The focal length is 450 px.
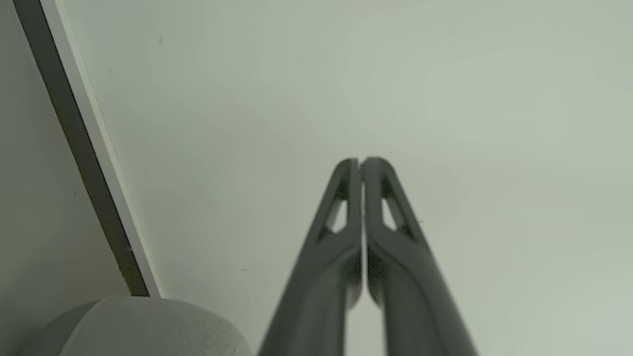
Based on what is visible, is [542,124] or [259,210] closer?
[542,124]

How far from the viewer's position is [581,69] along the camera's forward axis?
1.993ft

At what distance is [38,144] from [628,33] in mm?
882

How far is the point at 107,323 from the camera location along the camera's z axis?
0.675m

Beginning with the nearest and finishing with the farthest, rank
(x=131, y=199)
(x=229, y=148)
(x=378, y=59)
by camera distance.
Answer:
(x=378, y=59) < (x=229, y=148) < (x=131, y=199)

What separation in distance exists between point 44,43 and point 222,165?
1.051 feet

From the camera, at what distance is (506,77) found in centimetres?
62.9

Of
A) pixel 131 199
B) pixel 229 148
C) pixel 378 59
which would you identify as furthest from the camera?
pixel 131 199

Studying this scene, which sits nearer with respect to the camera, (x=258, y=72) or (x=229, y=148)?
(x=258, y=72)

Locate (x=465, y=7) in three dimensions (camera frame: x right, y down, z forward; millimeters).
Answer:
(200, -228, 575)

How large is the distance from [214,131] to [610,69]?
605 mm

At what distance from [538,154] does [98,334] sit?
0.703 meters

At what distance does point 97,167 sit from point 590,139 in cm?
81.7

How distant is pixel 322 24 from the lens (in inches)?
24.09

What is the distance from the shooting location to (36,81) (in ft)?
2.319

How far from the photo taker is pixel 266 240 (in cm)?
88.8

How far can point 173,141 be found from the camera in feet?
2.509

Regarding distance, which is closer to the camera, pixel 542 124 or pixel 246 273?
pixel 542 124

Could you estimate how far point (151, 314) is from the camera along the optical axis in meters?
0.690

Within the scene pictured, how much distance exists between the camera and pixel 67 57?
676 millimetres

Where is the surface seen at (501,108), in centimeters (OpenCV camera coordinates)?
(28.1, -10.6, 66.1)

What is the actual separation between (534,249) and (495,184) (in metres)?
0.184

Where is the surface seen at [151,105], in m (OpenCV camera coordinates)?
(-0.258, -0.116, 0.725)
